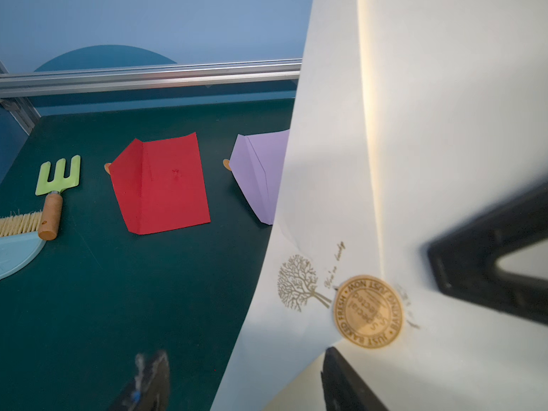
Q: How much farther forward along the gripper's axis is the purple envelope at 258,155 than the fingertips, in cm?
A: 39.3 cm.
